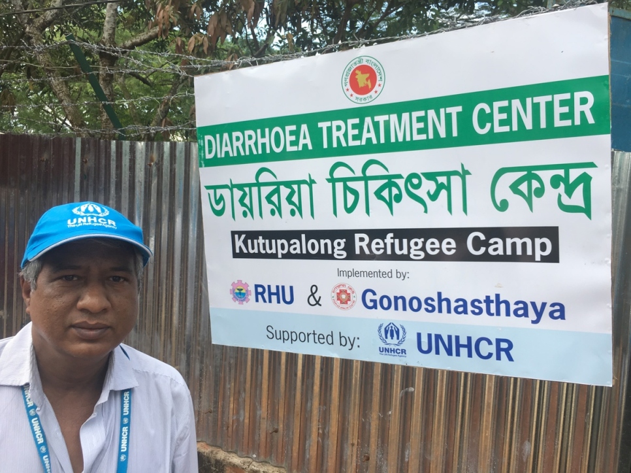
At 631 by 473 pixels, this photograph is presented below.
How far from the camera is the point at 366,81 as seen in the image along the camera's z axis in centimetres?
290

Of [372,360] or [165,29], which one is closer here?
[372,360]

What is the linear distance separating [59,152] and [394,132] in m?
3.05

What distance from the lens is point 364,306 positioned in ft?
9.66

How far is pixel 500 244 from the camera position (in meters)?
2.59

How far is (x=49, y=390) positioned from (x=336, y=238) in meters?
1.65

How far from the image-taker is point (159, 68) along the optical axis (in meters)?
3.77

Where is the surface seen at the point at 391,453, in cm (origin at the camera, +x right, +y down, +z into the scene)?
(40, 114, 317)

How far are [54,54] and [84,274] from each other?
28.3ft

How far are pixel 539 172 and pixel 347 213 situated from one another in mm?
923

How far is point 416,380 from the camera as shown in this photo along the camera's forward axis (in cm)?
308

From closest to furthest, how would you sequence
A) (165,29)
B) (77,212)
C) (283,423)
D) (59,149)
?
(77,212), (283,423), (59,149), (165,29)

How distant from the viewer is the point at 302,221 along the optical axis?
122 inches

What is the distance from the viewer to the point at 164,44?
8.77 metres

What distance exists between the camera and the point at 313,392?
345 cm

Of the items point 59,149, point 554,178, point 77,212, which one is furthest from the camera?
point 59,149

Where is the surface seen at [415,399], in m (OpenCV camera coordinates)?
(0.51, 0.83, 3.08)

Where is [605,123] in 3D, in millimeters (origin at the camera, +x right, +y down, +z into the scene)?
(1123, -438, 2334)

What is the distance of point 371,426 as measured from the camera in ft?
10.6

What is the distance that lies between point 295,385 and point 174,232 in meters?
1.29

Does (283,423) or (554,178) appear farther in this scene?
(283,423)

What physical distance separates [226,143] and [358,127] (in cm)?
82
